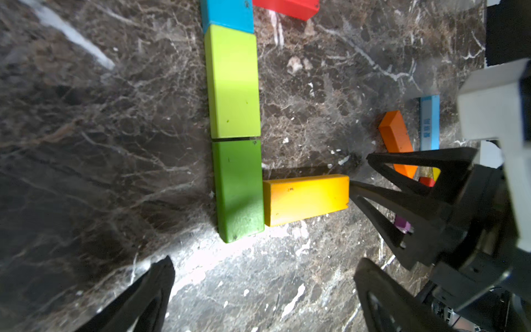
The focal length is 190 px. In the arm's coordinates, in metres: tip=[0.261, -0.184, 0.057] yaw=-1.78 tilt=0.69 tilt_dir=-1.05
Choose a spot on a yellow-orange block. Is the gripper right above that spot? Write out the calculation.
Yellow-orange block: pixel (297, 198)
Going straight down, the gripper lands at: (237, 243)
Error right in the picture: about 0.051 m
Error up in the picture: about 0.022 m
Picture right, in the arm's axes = (cos(yaw), sin(yaw)) = (cos(-1.78), sin(-1.78)) = (-0.208, -0.978)
Picture up, in the arm's axes = (-sin(yaw), cos(yaw)) = (0.978, -0.208)
Move = error right * picture right + error up * picture up = 0.051 * (-0.208, -0.978) + 0.022 * (0.978, -0.208) = (0.011, -0.054) m
Goal = tip + move = (0.261, -0.184) + (0.011, -0.054) = (0.272, -0.238) m
Distance to move = sqrt(0.011^2 + (-0.054)^2) = 0.055 m
Lined up (within 0.02 m)? 0.055 >= 0.02, so no
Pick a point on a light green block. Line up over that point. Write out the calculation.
Light green block: pixel (229, 44)
Going straight down, the gripper lands at: (237, 243)
Error right in the picture: about -0.006 m
Error up in the picture: about 0.115 m
Picture right, in the arm's axes = (cos(yaw), sin(yaw)) = (cos(-1.78), sin(-1.78)) = (-0.208, -0.978)
Picture up, in the arm's axes = (-sin(yaw), cos(yaw)) = (0.978, -0.208)
Move = error right * picture right + error up * picture up = -0.006 * (-0.208, -0.978) + 0.115 * (0.978, -0.208) = (0.114, -0.018) m
Goal = tip + move = (0.261, -0.184) + (0.114, -0.018) = (0.375, -0.202) m
Distance to move = sqrt(0.114^2 + (-0.018)^2) = 0.115 m
Lined up already (within 0.02 m)? 0.115 >= 0.02, so no
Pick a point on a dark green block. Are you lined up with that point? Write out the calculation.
Dark green block: pixel (236, 155)
Going straight down, the gripper lands at: (237, 243)
Error right in the picture: about 0.000 m
Error up in the picture: about 0.054 m
Picture right, in the arm's axes = (cos(yaw), sin(yaw)) = (cos(-1.78), sin(-1.78)) = (-0.208, -0.978)
Picture up, in the arm's axes = (-sin(yaw), cos(yaw)) = (0.978, -0.208)
Move = error right * picture right + error up * picture up = 0.000 * (-0.208, -0.978) + 0.054 * (0.978, -0.208) = (0.053, -0.011) m
Goal = tip + move = (0.261, -0.184) + (0.053, -0.011) = (0.314, -0.195) m
Distance to move = sqrt(0.053^2 + (-0.011)^2) = 0.054 m
Lined up (within 0.02 m)? 0.054 >= 0.02, so no
